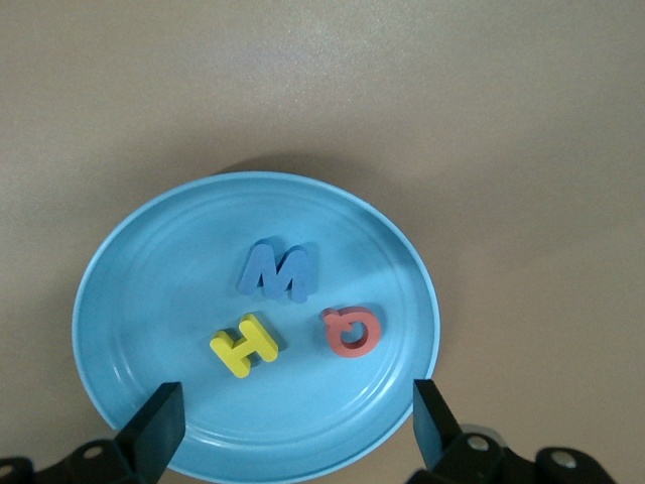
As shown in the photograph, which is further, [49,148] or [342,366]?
[342,366]

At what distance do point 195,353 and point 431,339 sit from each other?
141 millimetres

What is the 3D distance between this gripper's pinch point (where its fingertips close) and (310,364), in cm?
8.3

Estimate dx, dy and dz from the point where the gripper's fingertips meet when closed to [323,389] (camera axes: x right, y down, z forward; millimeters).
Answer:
(10, 34, 87)

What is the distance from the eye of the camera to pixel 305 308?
23.2 centimetres

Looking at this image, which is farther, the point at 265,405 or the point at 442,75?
the point at 265,405

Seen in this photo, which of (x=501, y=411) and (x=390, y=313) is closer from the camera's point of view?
(x=390, y=313)

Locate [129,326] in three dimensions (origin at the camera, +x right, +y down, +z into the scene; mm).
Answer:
(-111, 47, 221)

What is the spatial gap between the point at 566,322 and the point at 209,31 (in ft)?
0.90

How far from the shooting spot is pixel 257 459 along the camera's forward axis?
25.1 centimetres

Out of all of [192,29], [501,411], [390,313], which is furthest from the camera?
[501,411]

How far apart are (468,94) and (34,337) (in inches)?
11.03

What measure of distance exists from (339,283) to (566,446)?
22.6cm

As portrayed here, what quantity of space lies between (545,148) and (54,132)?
0.851ft

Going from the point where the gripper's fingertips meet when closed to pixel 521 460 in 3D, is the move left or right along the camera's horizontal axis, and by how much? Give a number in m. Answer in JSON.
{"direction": "right", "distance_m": 0.064}

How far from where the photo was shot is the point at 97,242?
0.696 ft

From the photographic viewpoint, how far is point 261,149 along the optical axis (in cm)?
20.4

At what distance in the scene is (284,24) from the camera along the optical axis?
18.6 cm

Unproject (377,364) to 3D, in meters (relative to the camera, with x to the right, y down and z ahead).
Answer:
(0.033, 0.076, 0.246)

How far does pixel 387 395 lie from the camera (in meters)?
0.25

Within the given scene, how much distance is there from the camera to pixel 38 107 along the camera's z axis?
0.617 ft

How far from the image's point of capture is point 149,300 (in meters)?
0.22

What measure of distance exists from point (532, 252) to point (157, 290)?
0.22 meters

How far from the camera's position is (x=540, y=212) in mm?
229

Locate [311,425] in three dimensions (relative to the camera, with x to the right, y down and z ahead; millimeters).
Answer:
(-8, 119, 255)

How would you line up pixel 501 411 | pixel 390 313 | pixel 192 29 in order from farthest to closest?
pixel 501 411, pixel 390 313, pixel 192 29

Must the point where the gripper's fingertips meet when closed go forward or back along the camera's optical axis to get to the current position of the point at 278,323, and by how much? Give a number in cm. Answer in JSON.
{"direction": "forward", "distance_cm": 7.0}
